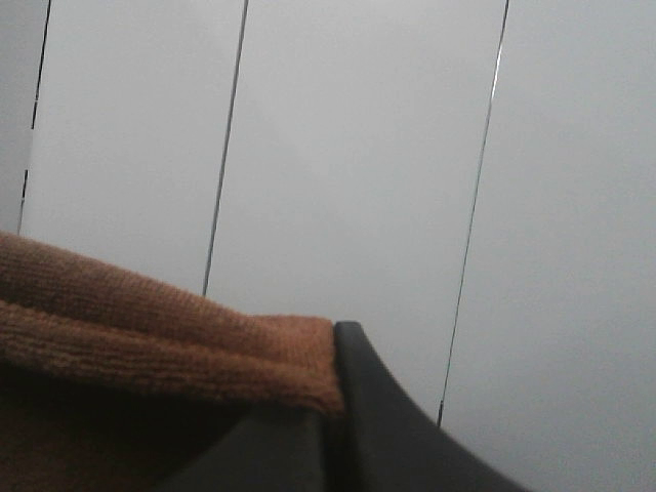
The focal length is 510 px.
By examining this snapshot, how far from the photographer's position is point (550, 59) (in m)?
0.710

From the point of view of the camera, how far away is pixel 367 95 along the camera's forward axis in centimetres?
76.0

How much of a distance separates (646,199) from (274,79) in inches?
21.47

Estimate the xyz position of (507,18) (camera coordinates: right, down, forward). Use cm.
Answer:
(25.1, -29.3, 72.3)

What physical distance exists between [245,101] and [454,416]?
556 millimetres

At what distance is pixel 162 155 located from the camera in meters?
0.832

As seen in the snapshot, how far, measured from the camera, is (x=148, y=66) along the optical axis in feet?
2.714

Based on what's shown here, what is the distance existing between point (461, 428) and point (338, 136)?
45.1 centimetres

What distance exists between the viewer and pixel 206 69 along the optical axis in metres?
0.807

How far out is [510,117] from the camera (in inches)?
28.30

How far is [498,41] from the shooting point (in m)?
0.726

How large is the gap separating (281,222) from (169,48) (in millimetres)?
330

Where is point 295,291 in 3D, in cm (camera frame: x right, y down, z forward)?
(-5.0, 9.7, 78.1)

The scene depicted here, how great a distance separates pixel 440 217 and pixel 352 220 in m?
0.128

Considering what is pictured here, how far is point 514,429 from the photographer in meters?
0.700

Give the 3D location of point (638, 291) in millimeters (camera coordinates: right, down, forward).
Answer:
(404, 82, 675)

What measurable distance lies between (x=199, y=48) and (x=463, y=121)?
0.422 metres

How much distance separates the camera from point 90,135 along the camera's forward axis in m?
0.858
